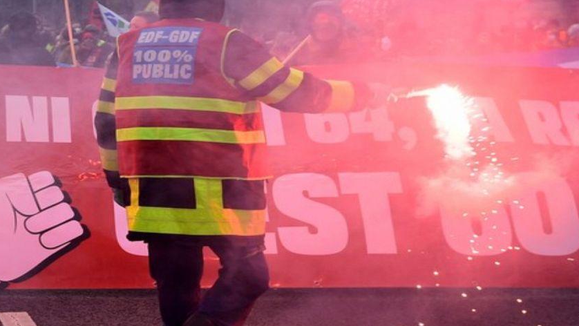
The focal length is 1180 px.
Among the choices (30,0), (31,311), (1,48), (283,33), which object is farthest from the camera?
(30,0)

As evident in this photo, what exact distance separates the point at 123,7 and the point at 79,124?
828cm

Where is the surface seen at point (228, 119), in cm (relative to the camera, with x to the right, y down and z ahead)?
(-22, -16, 430)

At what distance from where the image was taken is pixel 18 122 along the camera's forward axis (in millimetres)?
6800

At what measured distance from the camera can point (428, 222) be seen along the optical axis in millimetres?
6518

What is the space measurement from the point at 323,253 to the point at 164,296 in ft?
7.01

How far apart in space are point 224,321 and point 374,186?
244cm

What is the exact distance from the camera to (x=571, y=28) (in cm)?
1219

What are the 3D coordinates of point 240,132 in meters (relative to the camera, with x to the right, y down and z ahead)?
(-0.18, -0.11, 4.35)

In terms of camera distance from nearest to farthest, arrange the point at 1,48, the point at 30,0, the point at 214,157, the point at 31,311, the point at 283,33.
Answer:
the point at 214,157
the point at 31,311
the point at 283,33
the point at 1,48
the point at 30,0

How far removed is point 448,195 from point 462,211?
0.39 ft

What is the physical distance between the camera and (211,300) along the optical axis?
14.2 ft

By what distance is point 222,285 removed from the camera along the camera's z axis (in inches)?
171

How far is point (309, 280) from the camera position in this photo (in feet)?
21.5

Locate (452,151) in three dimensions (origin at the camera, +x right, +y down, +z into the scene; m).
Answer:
(0.92, -0.06, 6.62)

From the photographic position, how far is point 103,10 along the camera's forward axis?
13.9 metres

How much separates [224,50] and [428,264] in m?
2.65

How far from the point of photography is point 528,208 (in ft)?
21.5

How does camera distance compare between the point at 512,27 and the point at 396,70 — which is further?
the point at 512,27

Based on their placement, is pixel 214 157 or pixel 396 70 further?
pixel 396 70

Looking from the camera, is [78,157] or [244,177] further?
[78,157]

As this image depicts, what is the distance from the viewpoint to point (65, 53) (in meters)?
14.5

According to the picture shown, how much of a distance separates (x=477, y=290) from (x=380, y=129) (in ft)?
3.47
